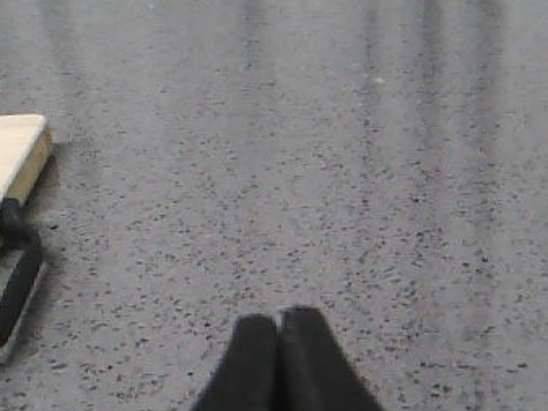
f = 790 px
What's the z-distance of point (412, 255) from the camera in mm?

289 millimeters

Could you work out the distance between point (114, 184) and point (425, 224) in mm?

140 millimeters

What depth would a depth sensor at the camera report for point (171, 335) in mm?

259 millimeters

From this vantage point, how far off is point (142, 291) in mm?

282 millimeters

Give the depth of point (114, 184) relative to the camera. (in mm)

358 millimeters

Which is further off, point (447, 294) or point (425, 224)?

point (425, 224)

